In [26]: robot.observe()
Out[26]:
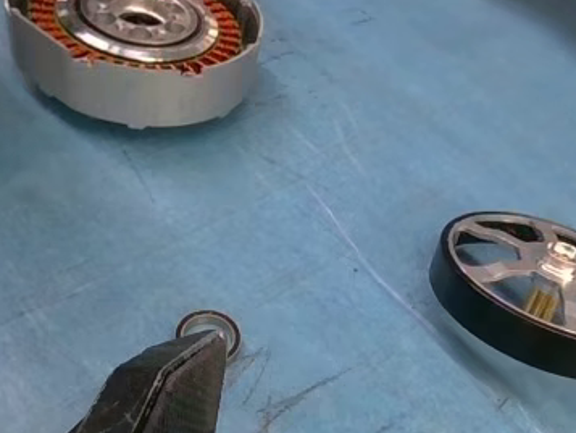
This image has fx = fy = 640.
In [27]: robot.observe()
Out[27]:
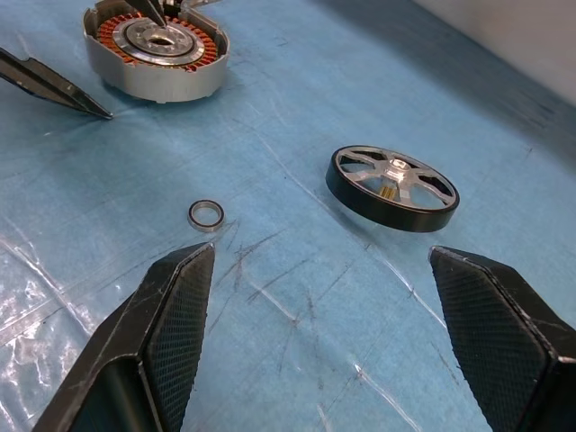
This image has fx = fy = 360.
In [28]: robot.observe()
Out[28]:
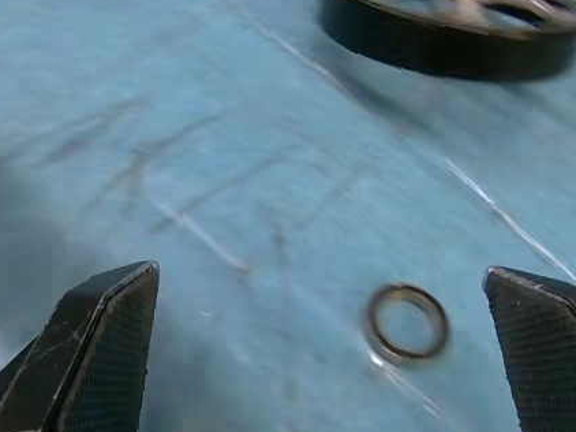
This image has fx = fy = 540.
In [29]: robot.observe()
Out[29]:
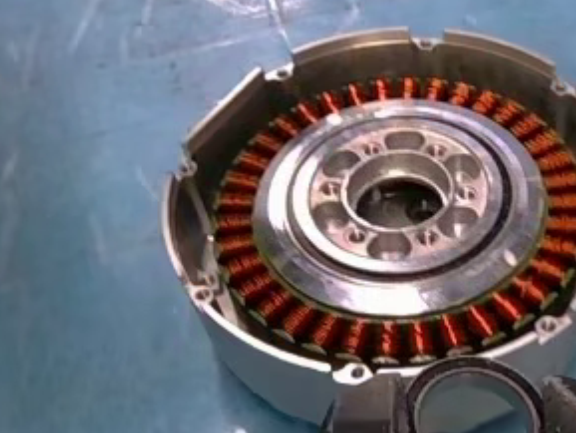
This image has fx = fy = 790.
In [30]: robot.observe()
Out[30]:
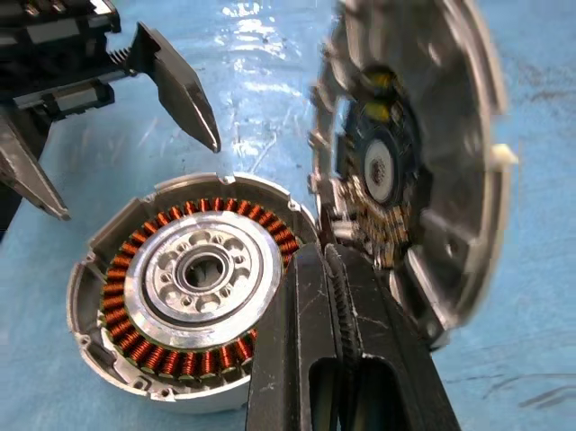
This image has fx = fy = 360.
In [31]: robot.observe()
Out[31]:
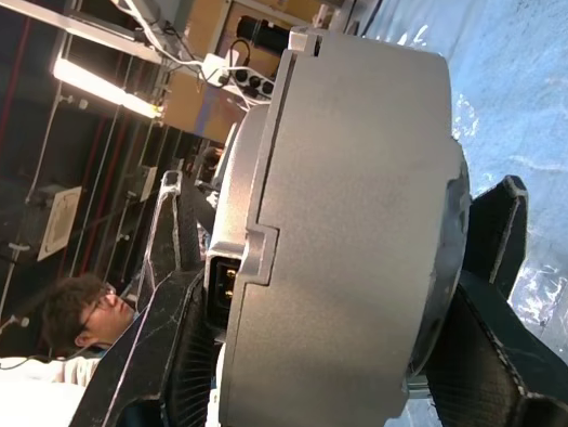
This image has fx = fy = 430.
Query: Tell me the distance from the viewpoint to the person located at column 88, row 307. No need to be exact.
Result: The person located at column 88, row 307 sits about 42 inches away.
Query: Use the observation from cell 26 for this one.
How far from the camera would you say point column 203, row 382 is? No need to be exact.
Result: Estimated at 4 inches.
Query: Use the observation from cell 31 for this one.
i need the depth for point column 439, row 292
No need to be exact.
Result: Close to 3 inches.
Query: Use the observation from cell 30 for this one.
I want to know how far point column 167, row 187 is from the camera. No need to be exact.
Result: Somewhere near 6 inches.
